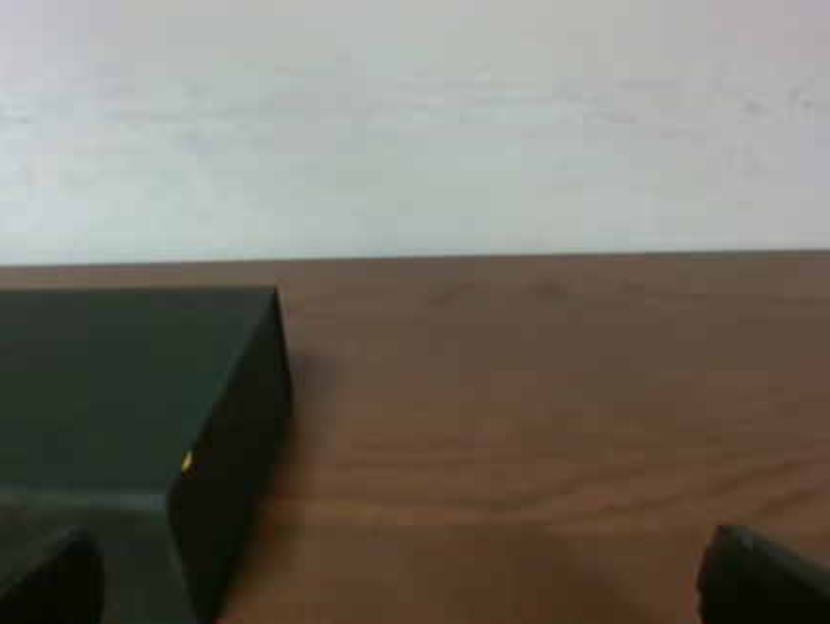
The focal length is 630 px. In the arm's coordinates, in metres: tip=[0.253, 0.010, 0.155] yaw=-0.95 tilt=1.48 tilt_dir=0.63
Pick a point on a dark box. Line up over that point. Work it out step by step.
Dark box: pixel (74, 406)
Going straight down, the gripper lands: below the picture
Gap right in the picture ≈ -0.152 m
Gap up in the picture ≈ 0.168 m
Picture right, in the arm's axes = (cos(yaw), sin(yaw)) = (cos(-0.95), sin(-0.95)) = (0.582, -0.813)
Picture up, in the arm's axes = (-sin(yaw), cos(yaw)) = (0.813, 0.582)
Move = gap right × picture right + gap up × picture up = -0.152 × (0.582, -0.813) + 0.168 × (0.813, 0.582) = (0.048, 0.221) m
Goal = tip + move = (0.253, 0.010) + (0.048, 0.221) = (0.301, 0.231) m
Length of the move = √(0.048² + 0.221²) = 0.226 m
Already lined up (within 0.02 m)? 0.226 ≥ 0.02, so no
